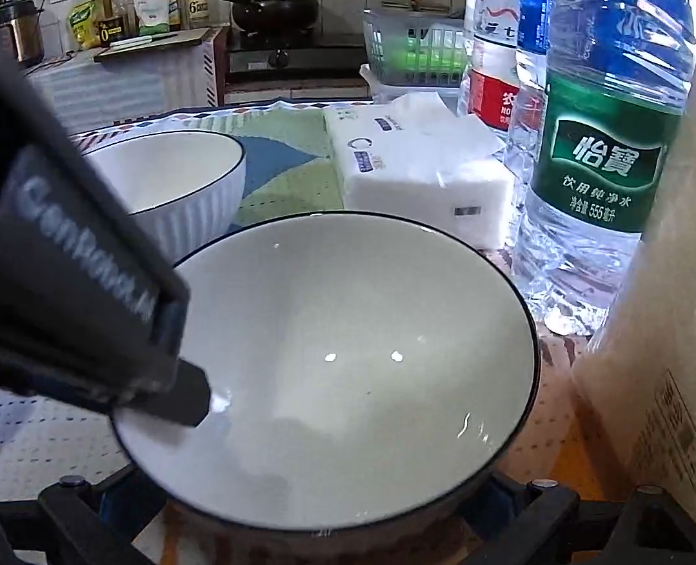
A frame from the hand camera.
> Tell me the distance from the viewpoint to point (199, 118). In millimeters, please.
around 500 mm
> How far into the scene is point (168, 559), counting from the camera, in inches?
around 5.0 in
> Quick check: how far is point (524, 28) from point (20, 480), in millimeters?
around 309 mm
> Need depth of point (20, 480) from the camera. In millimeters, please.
around 144 mm
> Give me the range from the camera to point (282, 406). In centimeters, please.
around 14.9 cm
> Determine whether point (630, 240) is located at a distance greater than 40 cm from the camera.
no
